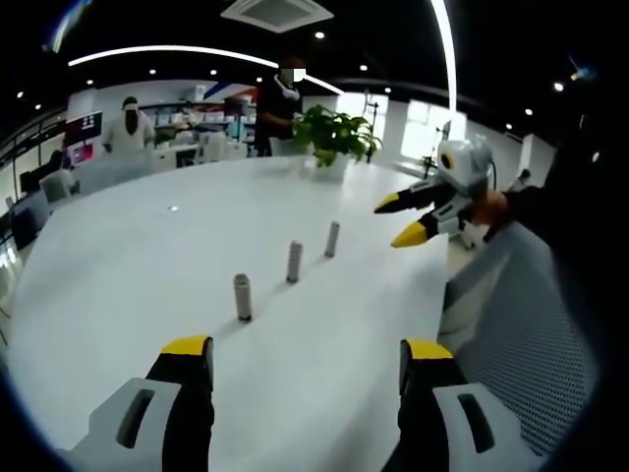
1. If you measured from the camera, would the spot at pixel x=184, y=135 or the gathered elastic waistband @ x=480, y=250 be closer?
I don't see a gathered elastic waistband.
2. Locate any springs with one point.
x=293, y=262
